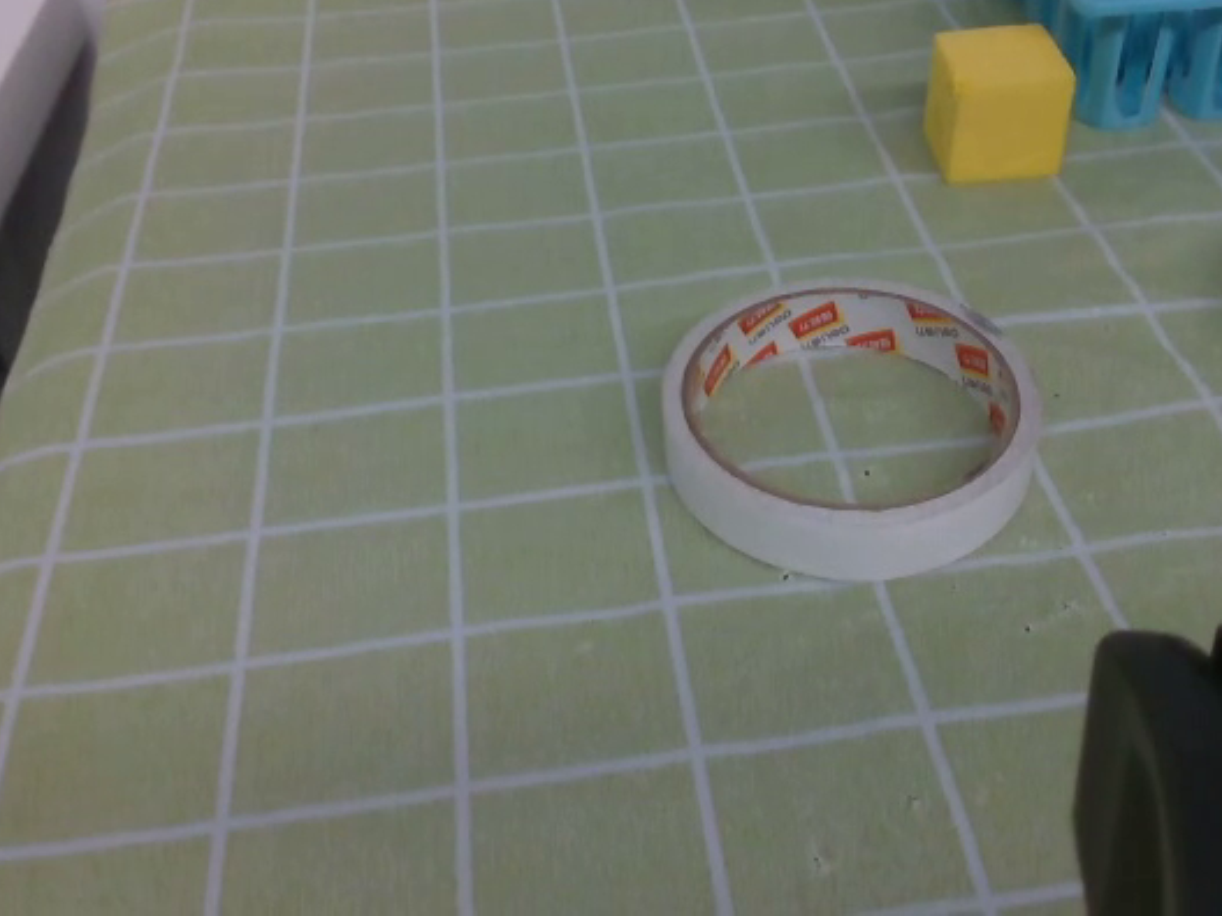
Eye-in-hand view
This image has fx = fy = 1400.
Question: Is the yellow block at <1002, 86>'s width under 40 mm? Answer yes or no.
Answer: No

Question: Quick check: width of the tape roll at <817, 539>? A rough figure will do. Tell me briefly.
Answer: The tape roll at <817, 539> is approximately 96 mm in width.

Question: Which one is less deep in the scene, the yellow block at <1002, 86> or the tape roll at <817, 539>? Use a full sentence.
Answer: For the yellow block at <1002, 86> versus the tape roll at <817, 539>, closer to the camera is the tape roll.

